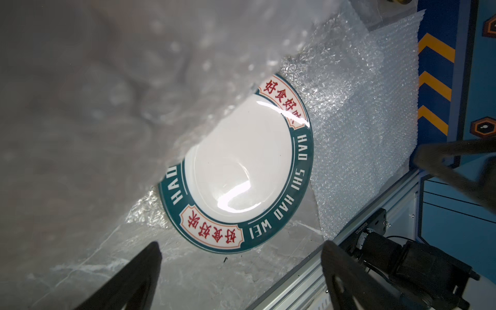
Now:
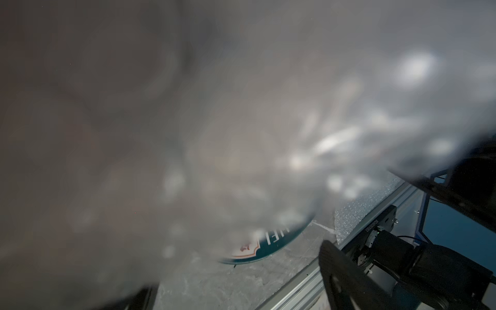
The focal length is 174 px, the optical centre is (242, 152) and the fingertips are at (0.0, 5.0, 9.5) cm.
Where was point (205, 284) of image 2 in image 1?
[198, 276]
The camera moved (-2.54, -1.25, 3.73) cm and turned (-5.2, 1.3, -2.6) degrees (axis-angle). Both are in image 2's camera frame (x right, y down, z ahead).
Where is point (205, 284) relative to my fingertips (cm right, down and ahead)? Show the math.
In image 1: (198, 276)
Lens distortion: small
With the camera's turn undone = (198, 276) rotated by (5.2, -1.3, 2.6) degrees = (191, 252)
Disparity in y = 252 - 284 = -32 px
Pixels from centre = 252 - 152 = 100 px
Depth = (focal length * move down - pixels from centre * move ahead) / disparity = (174 * (-1.25) - 100 * 3.73) / (-32) = (-217.5 - 373) / (-32) = -590.5 / (-32) = 18.5 cm
Right of the camera: about -4.0 cm
Down from the camera: about 13.2 cm
Offset = (right, down, depth) - fingertips = (-4.0, 13.2, 18.5) - (0.0, 5.0, 9.5) = (-4.0, 8.2, 9.0) cm
Would the fingertips close on that exact spot? no
